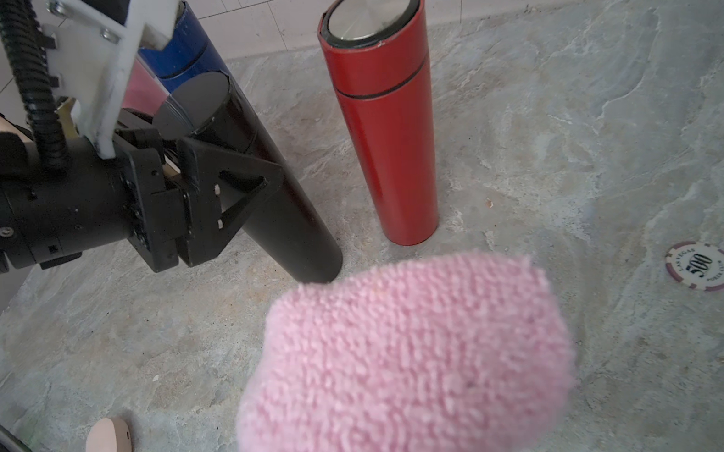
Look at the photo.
- How much distance separates the camera from the spot at [48, 390] (centimetres)?
= 39.4
- How much distance separates the camera from the spot at [68, 313] (centimetres)?
= 45.7
- How much distance separates the camera from the spot at [469, 226] (centimetres)?
= 35.8
- How much distance separates the camera from the spot at [416, 186] (centimetres)?
= 28.2
- How much distance separates the camera from the spot at [625, 389] (centimetres)?
= 26.0
- How much distance separates the camera from the spot at [216, 54] (centimetres)?
= 31.7
- Find the distance between the spot at [226, 233] and the camera. Answer in centimetres.
= 18.3
- Compute the norm of the vector from the spot at [416, 186] to the spot at [68, 313]. Answer in centimetres.
= 59.0
